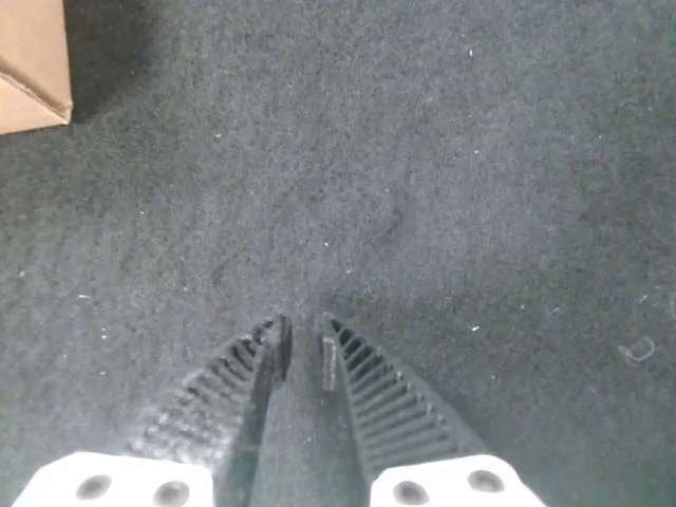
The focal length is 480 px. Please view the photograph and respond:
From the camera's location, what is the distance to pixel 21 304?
0.509ft

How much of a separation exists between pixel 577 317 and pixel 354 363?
0.078 metres

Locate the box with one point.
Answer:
(31, 74)

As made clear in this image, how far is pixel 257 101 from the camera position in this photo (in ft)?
0.522

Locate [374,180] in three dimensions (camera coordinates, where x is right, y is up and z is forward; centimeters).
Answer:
(1.4, 2.2, 15.4)

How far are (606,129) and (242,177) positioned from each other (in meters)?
0.116

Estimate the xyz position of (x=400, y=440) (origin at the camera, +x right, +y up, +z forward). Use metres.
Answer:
(0.012, -0.035, 0.087)

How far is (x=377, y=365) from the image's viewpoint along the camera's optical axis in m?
0.109

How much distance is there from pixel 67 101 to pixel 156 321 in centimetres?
7.9

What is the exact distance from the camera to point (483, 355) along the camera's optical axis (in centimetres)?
14.8

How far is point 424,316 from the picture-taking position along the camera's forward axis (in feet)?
0.493

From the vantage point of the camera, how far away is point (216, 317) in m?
0.153

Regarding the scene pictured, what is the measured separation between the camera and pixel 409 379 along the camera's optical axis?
101 mm

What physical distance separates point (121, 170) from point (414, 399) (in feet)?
0.394

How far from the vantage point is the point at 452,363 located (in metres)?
0.149
